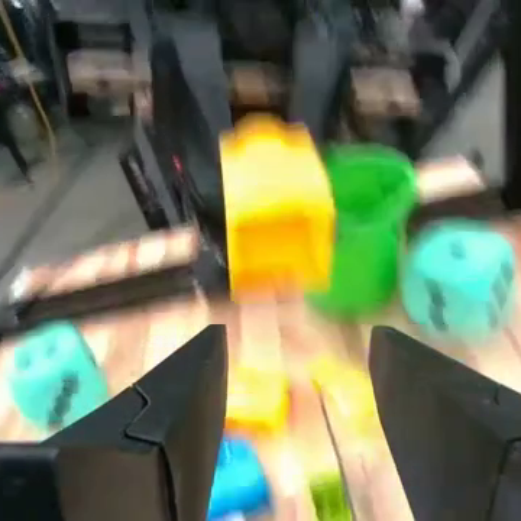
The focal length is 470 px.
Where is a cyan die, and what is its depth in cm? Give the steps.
Location: (458, 275)
Opposite edges: (404, 273), (510, 286)
Size in pixels = √((510 - 404)² + (286 - 273)²) = 107 px
Physical size ≈ 9.5 cm
Distance = focal length · physical size / size in pixels = 470 · 9.5 / 107 = 41.7 cm
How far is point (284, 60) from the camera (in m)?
0.225
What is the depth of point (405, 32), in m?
0.227
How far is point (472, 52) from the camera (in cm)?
52.8
